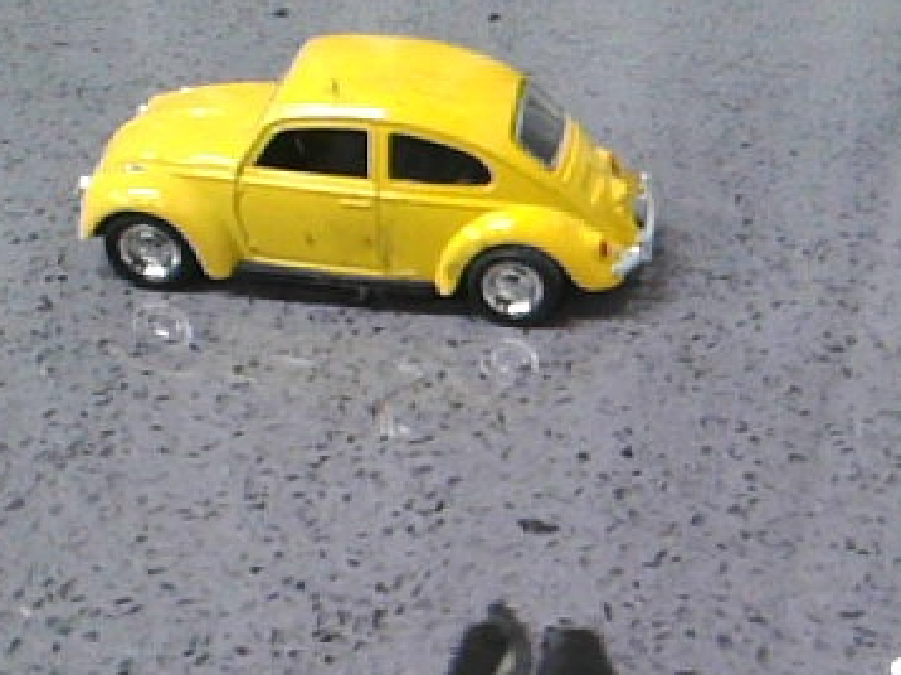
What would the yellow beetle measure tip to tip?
About 4.1 in, I think.
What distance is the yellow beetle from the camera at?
Estimated at 8.7 in.
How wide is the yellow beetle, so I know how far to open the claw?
I'd estimate 1.8 in.
